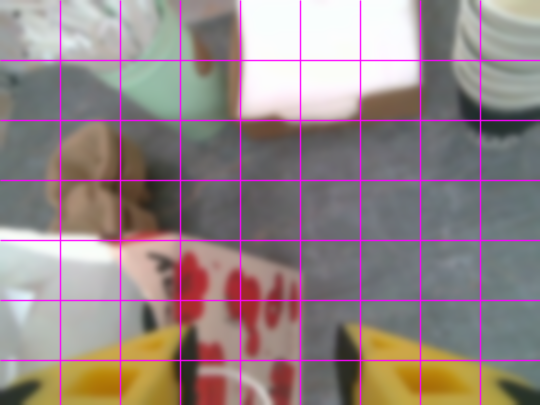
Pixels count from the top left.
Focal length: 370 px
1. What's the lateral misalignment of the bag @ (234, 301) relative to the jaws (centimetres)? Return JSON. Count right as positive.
{"right_cm": -2.2}
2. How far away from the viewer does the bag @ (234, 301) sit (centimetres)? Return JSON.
{"estimate_cm": 25.7}
